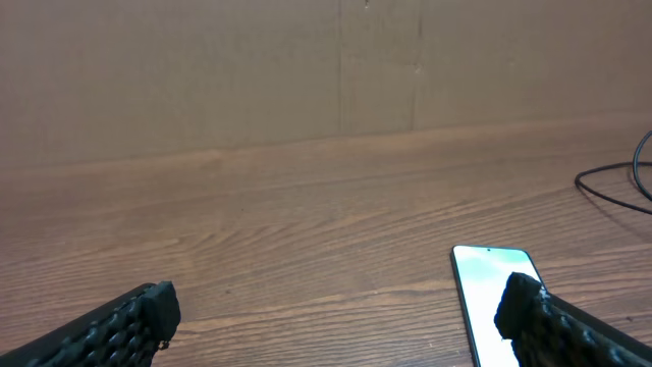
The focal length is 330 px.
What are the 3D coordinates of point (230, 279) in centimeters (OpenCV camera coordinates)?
(-9.5, 9.4, 32.6)

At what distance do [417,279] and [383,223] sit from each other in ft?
0.297

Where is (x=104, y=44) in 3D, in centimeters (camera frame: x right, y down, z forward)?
(-33.6, -21.2, 49.5)

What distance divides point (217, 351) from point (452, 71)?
1.938 feet

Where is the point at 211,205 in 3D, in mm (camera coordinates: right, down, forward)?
(-153, 28, 440)

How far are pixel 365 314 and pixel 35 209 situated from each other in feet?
1.515

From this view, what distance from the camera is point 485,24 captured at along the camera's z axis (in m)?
0.588

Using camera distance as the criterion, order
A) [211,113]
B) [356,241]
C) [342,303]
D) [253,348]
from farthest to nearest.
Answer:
1. [211,113]
2. [356,241]
3. [342,303]
4. [253,348]

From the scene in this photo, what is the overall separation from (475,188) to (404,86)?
249 mm

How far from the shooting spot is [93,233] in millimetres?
393

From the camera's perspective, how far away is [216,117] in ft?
1.887

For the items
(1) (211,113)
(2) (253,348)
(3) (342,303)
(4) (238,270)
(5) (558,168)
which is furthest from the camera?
(1) (211,113)

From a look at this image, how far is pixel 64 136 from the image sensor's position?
1.779 ft

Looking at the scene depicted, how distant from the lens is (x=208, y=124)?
57.8 cm

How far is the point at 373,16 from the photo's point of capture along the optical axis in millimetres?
548

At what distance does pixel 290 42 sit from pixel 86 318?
0.541 metres

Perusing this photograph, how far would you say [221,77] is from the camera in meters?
0.547

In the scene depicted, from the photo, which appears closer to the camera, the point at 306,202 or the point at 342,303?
the point at 342,303

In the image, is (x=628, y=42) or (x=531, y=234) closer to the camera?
(x=531, y=234)

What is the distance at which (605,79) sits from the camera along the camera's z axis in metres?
0.683

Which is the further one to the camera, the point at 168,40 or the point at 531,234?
the point at 168,40

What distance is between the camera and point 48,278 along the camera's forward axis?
0.333 m

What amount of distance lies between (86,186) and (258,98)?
29.8 cm
